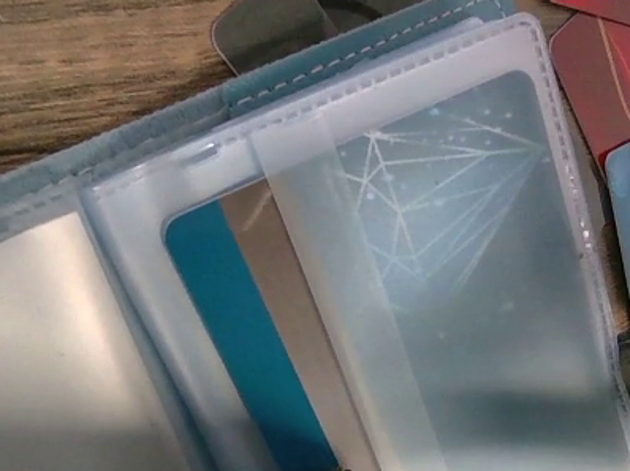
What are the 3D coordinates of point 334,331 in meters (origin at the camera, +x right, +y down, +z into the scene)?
(0.003, 0.013, 0.084)

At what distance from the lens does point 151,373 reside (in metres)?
0.079

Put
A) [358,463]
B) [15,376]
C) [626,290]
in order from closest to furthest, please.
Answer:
[15,376] → [358,463] → [626,290]

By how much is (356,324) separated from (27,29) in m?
0.056

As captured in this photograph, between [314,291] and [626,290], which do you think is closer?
[314,291]

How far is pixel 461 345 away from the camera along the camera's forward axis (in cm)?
8.9

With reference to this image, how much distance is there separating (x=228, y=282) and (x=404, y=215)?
0.081 feet

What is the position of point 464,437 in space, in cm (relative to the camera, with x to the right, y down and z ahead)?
(2.3, 3.1, 9.2)

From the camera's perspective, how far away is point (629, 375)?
0.099m

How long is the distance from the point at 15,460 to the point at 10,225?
2.7 cm

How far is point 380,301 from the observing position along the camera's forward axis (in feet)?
0.277

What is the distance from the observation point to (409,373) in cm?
8.8

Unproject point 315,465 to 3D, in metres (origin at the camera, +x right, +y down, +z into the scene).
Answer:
(0.000, 0.033, 0.088)

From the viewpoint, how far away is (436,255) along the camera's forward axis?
0.085 metres

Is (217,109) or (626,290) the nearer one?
(217,109)

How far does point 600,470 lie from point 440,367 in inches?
1.47

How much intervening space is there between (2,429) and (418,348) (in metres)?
0.054

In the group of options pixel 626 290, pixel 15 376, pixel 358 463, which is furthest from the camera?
pixel 626 290

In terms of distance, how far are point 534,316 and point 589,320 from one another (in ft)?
0.034

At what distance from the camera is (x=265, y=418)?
0.084 m

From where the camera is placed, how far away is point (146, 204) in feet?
0.244

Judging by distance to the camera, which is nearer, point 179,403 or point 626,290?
point 179,403

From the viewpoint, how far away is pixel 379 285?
8.4 centimetres
